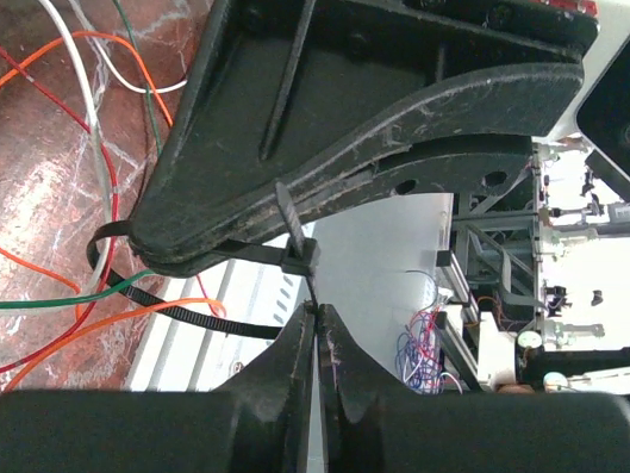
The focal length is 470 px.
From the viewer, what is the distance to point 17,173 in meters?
0.200

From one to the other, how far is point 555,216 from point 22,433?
10.110ft

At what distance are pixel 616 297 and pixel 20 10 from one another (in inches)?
117.14

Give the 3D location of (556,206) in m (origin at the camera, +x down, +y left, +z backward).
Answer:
(-0.182, -1.482, -2.841)

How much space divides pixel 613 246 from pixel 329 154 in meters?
3.001

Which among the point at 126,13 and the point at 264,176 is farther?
the point at 126,13

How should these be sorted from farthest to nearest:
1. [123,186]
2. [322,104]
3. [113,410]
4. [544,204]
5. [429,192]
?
[544,204] → [123,186] → [429,192] → [322,104] → [113,410]

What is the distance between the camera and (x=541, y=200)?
9.464 feet

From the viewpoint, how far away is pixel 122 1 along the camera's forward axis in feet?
0.835

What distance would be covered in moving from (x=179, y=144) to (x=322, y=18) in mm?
54

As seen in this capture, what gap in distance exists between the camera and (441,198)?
801mm

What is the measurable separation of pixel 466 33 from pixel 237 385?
10.6cm

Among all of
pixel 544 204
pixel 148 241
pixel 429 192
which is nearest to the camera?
pixel 148 241

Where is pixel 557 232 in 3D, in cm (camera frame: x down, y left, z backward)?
(-2.0, -136.0, -259.0)

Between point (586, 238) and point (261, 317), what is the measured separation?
270.4cm

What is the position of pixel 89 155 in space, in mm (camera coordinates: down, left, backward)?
(-40, 111, -231)

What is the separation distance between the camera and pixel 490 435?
0.031 m

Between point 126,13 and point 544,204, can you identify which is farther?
point 544,204

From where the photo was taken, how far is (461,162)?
144mm

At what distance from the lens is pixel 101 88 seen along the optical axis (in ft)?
0.788

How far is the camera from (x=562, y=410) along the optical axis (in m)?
0.033

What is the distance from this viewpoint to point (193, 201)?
0.349 ft

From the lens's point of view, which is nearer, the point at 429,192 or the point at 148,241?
the point at 148,241
